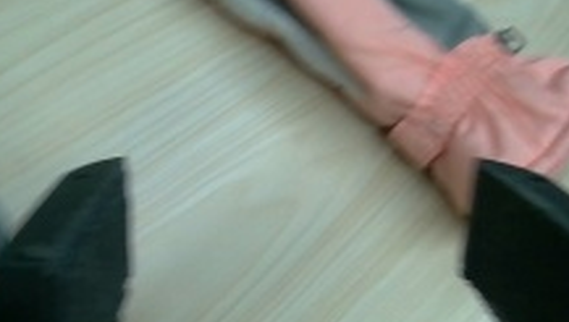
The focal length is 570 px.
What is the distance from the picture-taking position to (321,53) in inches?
10.28

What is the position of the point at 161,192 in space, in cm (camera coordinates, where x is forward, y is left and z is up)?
(23.7, 5.2, -1.3)

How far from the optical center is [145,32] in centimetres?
27.5

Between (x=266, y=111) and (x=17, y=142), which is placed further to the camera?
(x=266, y=111)

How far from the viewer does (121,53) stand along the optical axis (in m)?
0.27

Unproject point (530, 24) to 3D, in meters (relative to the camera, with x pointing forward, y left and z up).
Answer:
(0.341, -0.143, 0.080)

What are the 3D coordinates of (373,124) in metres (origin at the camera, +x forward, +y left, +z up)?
(0.278, -0.042, 0.018)

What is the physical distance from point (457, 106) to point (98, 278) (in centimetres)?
19.4

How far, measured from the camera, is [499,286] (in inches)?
3.65

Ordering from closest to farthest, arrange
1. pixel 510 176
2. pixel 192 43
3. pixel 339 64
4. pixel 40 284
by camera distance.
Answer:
pixel 40 284 < pixel 510 176 < pixel 339 64 < pixel 192 43

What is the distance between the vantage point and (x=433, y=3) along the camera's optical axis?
0.28 metres

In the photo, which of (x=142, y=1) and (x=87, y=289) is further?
(x=142, y=1)

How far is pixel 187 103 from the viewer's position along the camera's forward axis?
26.0cm

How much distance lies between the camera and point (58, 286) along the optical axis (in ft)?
0.22

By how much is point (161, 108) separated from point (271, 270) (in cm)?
8.9

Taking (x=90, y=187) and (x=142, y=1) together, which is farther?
(x=142, y=1)

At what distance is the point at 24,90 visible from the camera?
24.5 cm

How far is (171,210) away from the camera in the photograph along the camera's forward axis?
234mm

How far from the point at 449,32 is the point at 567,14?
13.2 cm

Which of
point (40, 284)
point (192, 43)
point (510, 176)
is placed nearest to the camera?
point (40, 284)

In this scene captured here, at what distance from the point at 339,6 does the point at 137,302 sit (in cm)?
14.8

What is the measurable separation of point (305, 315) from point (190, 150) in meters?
0.09

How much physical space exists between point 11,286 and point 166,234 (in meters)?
0.16
